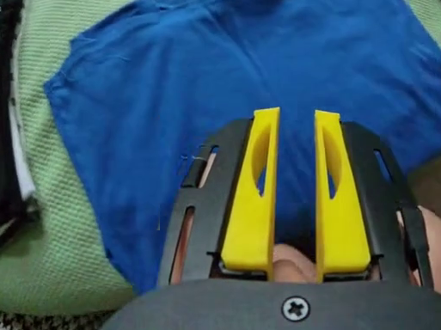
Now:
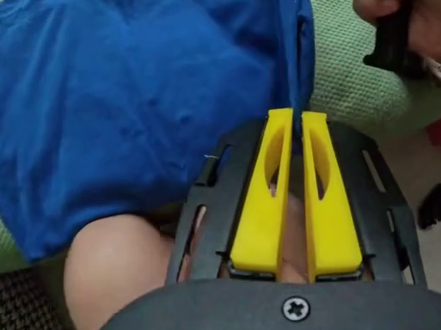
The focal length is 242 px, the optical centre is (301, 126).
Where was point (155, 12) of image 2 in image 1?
[274, 43]
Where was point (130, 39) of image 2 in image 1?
[256, 72]
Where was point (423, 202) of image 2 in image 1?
out of view
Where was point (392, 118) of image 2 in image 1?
out of view
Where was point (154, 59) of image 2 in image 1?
[287, 92]
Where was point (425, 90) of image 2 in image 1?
out of view
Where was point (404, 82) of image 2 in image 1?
out of view
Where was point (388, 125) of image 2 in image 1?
out of view
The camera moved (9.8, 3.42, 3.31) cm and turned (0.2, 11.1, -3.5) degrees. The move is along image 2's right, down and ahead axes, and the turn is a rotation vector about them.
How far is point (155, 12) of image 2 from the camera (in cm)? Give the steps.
In image 1: (274, 43)
Lens distortion: too large to triangulate
Depth by eye: about 24.8 cm
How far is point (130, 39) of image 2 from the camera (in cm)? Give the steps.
In image 1: (256, 72)
Lens distortion: too large to triangulate
Depth by eye: about 22.9 cm
